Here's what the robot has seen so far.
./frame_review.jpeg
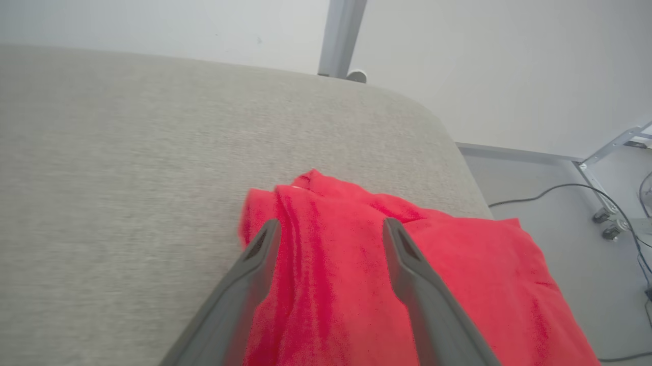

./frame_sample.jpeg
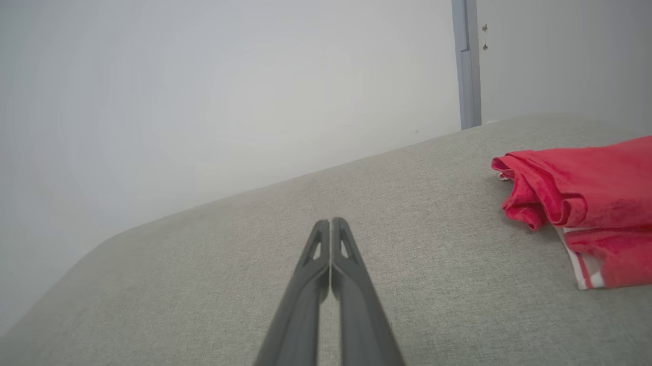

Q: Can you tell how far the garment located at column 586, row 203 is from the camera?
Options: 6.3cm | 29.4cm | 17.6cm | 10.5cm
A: 17.6cm
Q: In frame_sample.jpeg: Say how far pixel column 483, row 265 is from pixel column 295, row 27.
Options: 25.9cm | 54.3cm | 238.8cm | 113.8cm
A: 54.3cm
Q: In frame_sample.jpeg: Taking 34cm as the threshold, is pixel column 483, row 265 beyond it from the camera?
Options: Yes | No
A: No
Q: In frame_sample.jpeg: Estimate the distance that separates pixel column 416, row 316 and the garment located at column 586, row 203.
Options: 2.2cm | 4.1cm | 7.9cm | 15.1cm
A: 15.1cm
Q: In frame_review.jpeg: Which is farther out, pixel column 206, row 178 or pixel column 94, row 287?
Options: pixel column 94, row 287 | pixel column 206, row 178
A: pixel column 206, row 178
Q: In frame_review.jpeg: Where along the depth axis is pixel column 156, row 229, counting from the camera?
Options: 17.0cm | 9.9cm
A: 17.0cm
